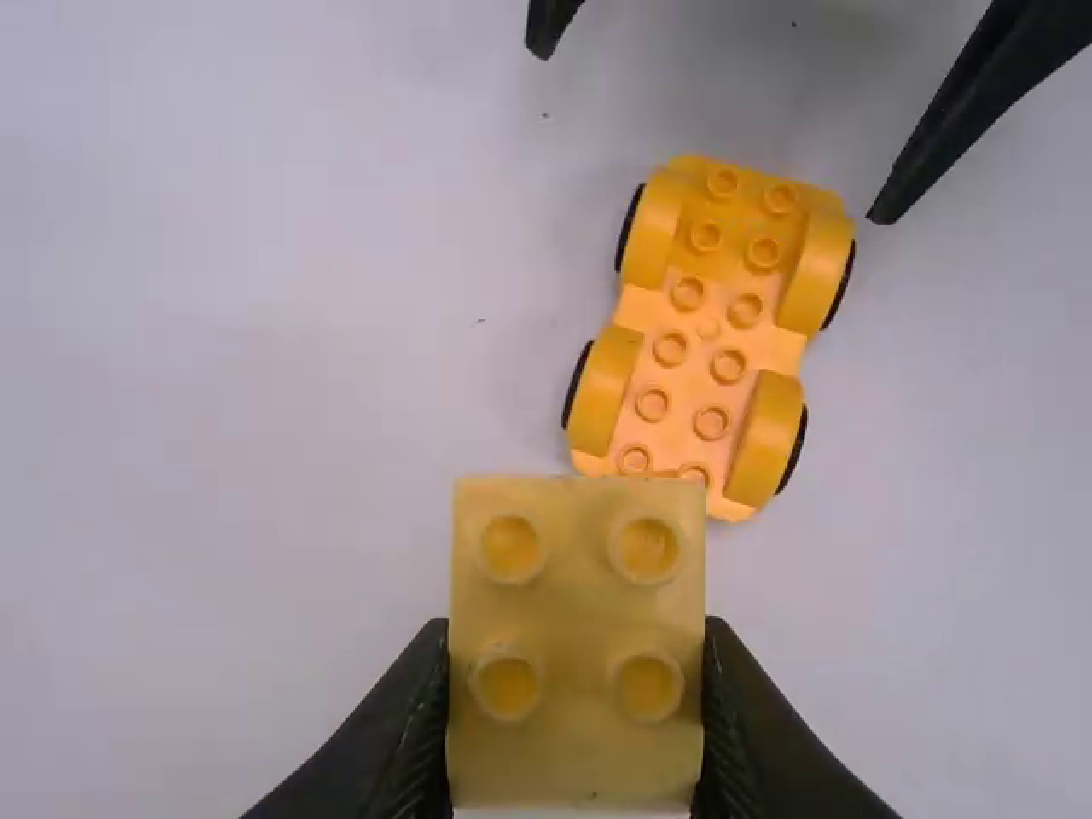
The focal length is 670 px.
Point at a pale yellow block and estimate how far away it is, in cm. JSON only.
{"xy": [577, 572], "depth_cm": 8.3}
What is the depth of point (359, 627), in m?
0.198
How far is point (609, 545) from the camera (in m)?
0.082
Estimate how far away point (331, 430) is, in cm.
20.7
